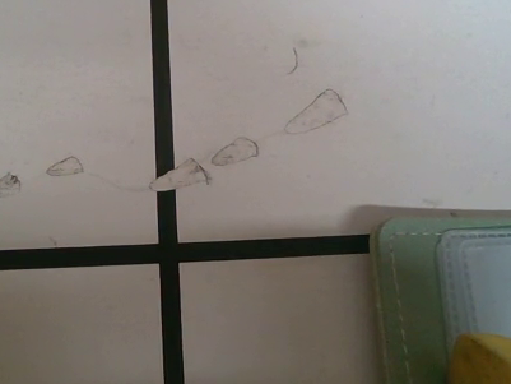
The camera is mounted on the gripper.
Counting only the direction the gripper points, the holder at 413,311 is ahead of the jaw tips by 1.2 cm.
Measured left/right from the fingertips, the holder at 413,311 sits 4.4 cm to the right.
